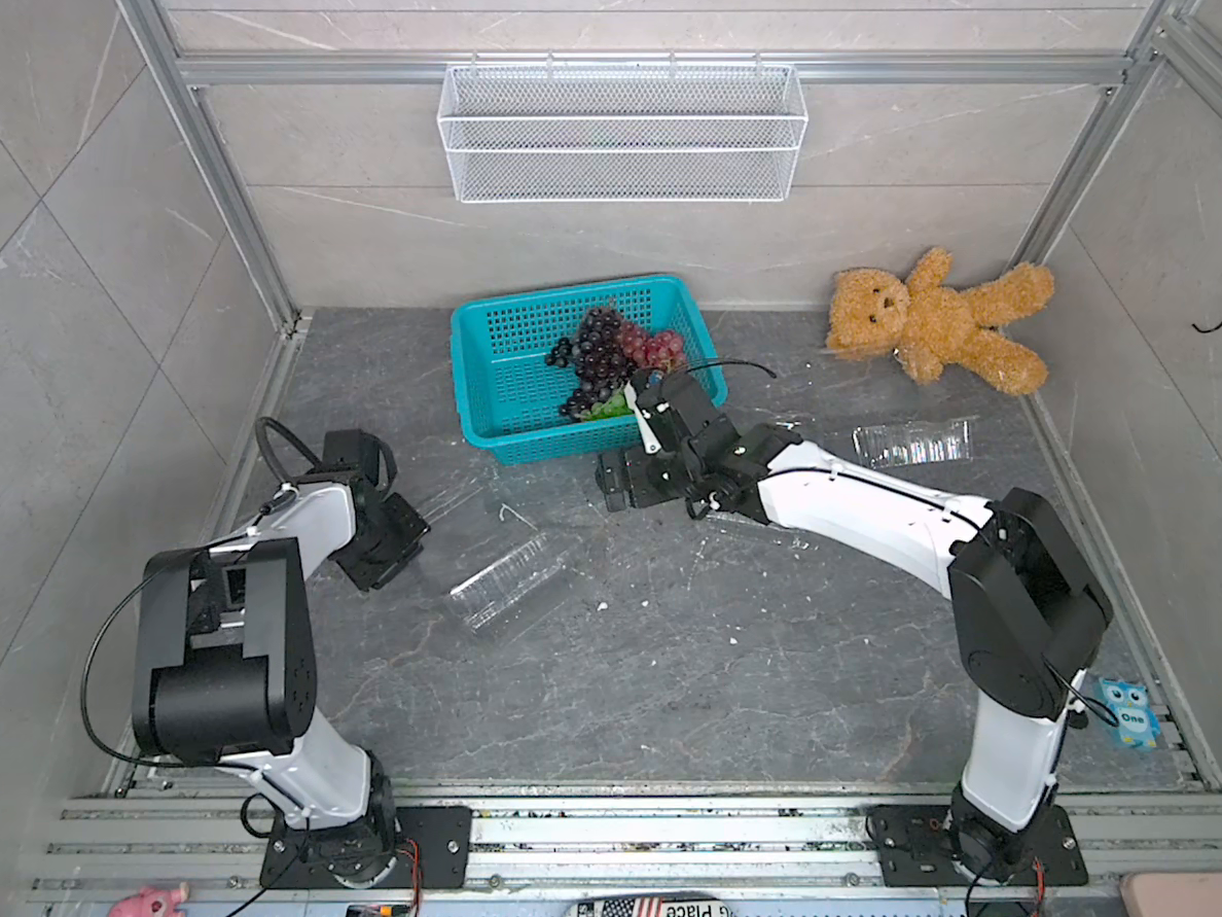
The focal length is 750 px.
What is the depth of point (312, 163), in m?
1.056
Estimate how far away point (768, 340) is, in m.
1.206
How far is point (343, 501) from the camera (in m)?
0.672
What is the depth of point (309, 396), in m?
1.125
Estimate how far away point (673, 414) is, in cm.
70.6
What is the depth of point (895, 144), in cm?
103.3
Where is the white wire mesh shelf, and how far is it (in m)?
(744, 142), 0.901 m
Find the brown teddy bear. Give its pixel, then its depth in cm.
(874, 314), 111.3 cm
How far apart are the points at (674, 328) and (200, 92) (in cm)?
70.7
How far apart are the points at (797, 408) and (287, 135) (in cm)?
81.4
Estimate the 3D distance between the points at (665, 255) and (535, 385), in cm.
29.1
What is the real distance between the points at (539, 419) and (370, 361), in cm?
29.3
